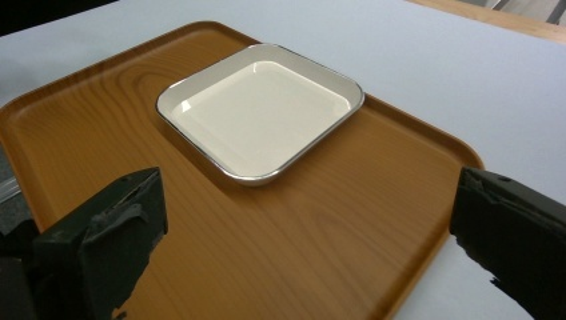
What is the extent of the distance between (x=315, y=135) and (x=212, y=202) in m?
0.102

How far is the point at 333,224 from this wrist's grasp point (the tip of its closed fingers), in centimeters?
9.5

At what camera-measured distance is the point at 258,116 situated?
270 mm

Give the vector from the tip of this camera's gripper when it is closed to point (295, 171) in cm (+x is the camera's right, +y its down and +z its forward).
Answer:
(0.2, 0.0, 11.4)

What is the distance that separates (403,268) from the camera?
175mm

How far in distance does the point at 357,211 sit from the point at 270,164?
76 millimetres

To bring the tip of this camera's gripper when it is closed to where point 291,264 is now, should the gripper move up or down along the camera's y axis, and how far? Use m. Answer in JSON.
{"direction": "down", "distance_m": 0.057}

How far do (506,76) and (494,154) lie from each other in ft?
0.383

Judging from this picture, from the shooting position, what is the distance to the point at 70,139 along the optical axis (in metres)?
0.267

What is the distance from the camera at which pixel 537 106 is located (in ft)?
0.866

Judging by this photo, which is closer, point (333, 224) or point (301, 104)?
point (333, 224)

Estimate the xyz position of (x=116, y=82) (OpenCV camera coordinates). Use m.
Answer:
(-0.184, -0.088, 0.322)

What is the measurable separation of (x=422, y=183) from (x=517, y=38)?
0.869 feet

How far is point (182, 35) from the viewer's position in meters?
0.377

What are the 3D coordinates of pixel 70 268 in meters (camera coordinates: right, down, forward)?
(-0.039, 0.020, 0.053)

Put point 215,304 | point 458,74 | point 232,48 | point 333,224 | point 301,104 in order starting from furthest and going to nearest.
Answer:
point 232,48, point 458,74, point 301,104, point 333,224, point 215,304

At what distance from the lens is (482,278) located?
172 mm

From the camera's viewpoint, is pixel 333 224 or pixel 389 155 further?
pixel 389 155

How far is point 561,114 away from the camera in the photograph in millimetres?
256

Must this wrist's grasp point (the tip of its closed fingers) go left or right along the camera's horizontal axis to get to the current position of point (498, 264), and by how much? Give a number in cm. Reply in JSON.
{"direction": "right", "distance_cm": 4.5}

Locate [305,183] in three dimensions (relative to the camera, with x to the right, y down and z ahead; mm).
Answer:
(18, 17, 219)

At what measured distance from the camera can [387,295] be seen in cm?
16.6

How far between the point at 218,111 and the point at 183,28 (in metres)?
0.173

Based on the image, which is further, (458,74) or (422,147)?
(458,74)

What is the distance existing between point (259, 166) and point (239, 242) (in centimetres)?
6.4

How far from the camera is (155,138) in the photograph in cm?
26.1

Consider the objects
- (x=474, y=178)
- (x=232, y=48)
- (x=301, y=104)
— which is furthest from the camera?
(x=232, y=48)
